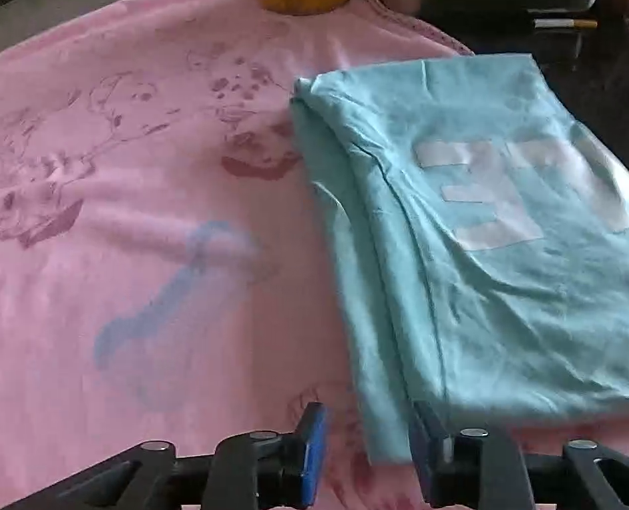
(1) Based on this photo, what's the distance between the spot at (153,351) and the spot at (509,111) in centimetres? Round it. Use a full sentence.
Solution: As the crow flies, the spot at (153,351) to the spot at (509,111) is 26 centimetres.
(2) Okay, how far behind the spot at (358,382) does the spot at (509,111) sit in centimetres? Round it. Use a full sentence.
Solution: The spot at (509,111) sits deeper in the scene than the spot at (358,382), by 11 centimetres.
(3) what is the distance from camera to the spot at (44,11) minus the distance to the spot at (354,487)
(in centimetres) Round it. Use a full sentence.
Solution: The additional distance from the camera to the spot at (44,11), beyond the spot at (354,487), is 130 centimetres.
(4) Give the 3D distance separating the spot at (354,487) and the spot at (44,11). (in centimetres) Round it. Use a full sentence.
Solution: The spot at (44,11) lies at a distance from the spot at (354,487) of about 194 centimetres.
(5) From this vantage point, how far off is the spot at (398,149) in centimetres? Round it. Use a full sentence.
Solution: The distance between the lens and the spot at (398,149) is 28 centimetres.
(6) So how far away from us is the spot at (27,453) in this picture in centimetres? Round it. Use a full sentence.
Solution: From the lens, the spot at (27,453) is about 19 centimetres away.
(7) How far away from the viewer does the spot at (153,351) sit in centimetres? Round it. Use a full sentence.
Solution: From where the picture was taken, the spot at (153,351) is about 22 centimetres away.
